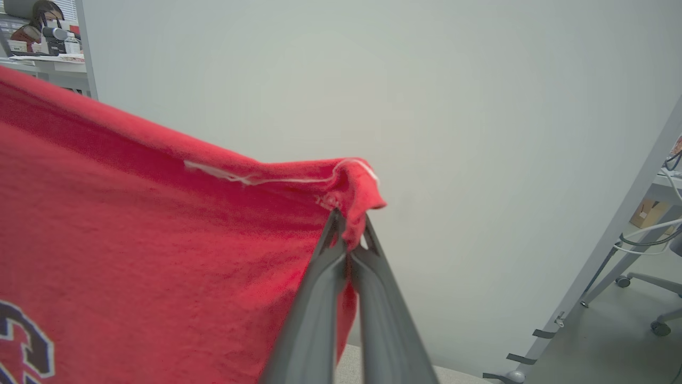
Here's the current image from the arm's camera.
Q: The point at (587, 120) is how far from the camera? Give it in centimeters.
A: 36.9cm.
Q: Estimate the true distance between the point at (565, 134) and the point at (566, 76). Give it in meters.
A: 0.084m.
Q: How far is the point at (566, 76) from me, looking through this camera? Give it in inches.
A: 14.1in.
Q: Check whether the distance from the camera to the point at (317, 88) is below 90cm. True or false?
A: True.
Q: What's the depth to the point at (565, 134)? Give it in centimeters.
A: 38.4cm.
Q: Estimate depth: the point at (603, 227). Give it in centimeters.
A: 41.6cm.
